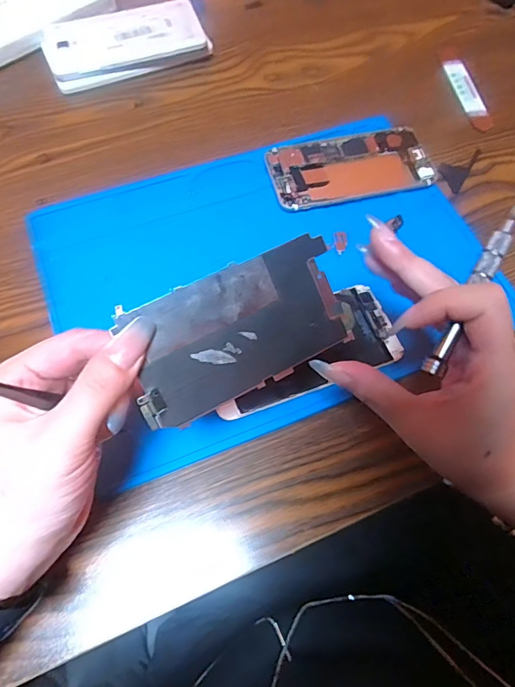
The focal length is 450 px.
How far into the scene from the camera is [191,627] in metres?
0.407

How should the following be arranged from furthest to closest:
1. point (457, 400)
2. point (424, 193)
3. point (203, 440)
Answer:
point (424, 193) > point (203, 440) > point (457, 400)

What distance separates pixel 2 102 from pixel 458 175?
414 millimetres

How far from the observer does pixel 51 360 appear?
0.194 metres

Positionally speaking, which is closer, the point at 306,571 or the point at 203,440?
the point at 203,440

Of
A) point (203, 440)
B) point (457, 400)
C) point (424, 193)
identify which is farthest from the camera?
point (424, 193)

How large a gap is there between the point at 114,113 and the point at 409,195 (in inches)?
10.63

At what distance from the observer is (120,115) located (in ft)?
1.314

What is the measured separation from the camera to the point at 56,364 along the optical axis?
195 mm

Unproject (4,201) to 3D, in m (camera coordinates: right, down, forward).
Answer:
(-0.201, -0.113, 0.353)

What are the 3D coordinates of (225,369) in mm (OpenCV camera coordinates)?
(-15, 13, 213)

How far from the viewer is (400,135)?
1.279 ft

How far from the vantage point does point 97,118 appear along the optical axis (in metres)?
0.398

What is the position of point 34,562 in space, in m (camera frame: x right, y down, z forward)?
(-0.095, 0.093, 0.189)

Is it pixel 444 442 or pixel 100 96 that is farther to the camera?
pixel 100 96

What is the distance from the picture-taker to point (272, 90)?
420mm

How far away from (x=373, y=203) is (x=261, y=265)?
0.632 ft

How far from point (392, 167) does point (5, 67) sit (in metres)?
0.374

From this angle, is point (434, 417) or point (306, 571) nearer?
point (434, 417)

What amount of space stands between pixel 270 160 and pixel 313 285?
0.198 m

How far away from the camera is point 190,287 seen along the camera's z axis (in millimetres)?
206

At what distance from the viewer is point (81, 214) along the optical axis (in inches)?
13.64

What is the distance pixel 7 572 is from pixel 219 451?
5.00 inches
